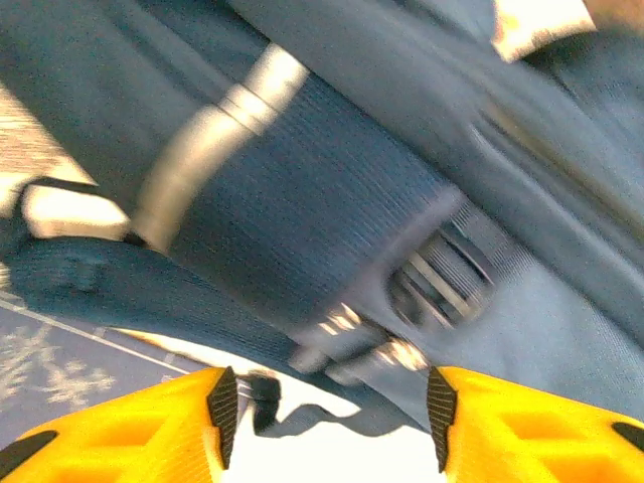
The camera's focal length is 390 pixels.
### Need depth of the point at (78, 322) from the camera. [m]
0.266 m.

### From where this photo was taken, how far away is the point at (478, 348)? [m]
0.160 m.

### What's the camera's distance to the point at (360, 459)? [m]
0.313 m.

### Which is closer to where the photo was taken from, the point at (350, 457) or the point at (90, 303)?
The point at (90, 303).

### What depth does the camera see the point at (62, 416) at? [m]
0.253 m.

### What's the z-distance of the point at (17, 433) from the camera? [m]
0.244 m.

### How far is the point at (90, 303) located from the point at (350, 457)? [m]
0.226 m.

